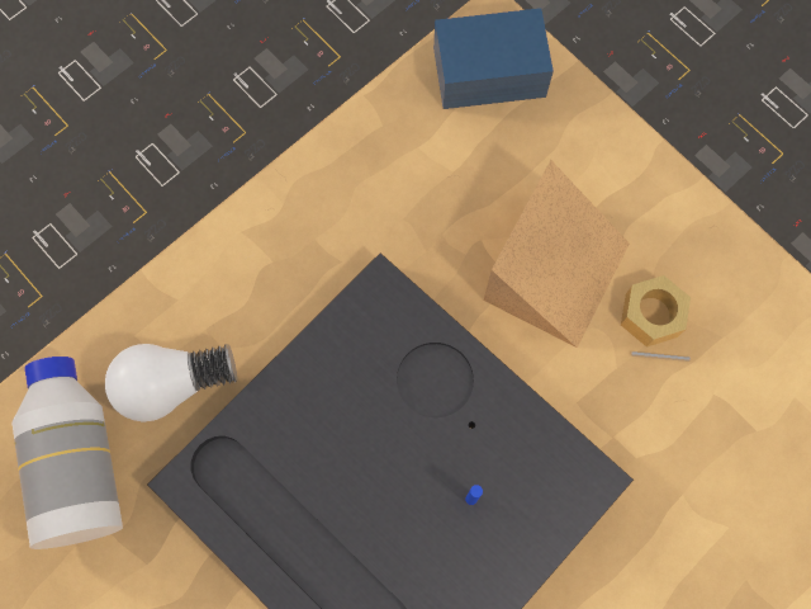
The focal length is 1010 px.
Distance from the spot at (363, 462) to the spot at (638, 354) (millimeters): 194
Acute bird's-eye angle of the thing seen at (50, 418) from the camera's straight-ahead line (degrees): 15
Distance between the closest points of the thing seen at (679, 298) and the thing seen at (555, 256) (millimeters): 13
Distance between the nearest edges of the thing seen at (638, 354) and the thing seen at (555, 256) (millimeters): 32
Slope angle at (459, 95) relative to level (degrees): 90
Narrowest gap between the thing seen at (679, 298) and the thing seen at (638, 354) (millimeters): 4
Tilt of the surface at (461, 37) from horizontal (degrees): 0
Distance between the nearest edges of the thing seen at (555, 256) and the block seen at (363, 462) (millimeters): 28
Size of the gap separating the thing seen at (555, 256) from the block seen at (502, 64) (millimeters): 76
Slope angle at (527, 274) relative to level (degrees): 43
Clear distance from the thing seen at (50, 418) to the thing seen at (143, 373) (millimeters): 6
